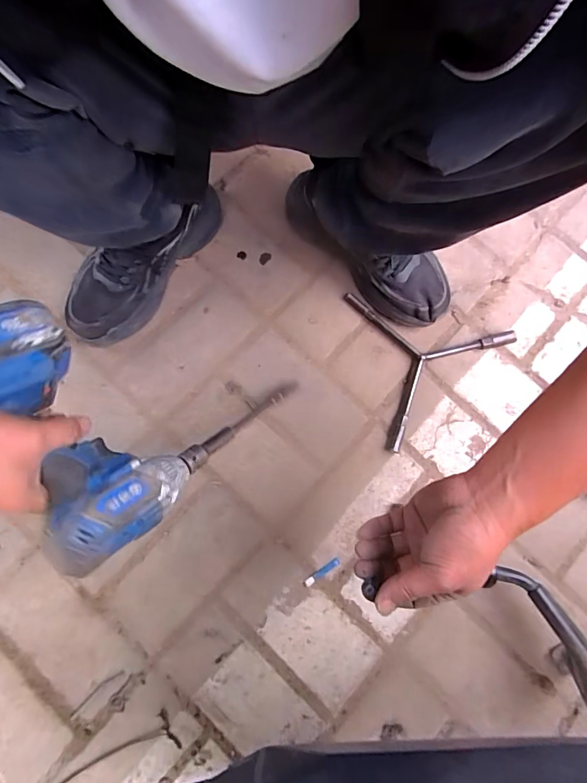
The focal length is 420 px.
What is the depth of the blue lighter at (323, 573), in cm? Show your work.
Edges: (304, 585), (339, 559)
Actual size across the view ≈ 5.4 cm
Size in the image = √((339 - 304)² + (585 - 559)²) = 44 px
Depth = focal length × actual size / size in the image = 420 × 5.4 / 44 = 51.5 cm
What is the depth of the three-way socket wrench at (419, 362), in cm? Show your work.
Edges: (343, 297), (516, 340)
Actual size across the view ≈ 24.4 cm
Size in the image = √((516 - 343)² + (340 - 297)²) = 178 px
Depth = focal length × actual size / size in the image = 420 × 24.4 / 178 = 57.6 cm
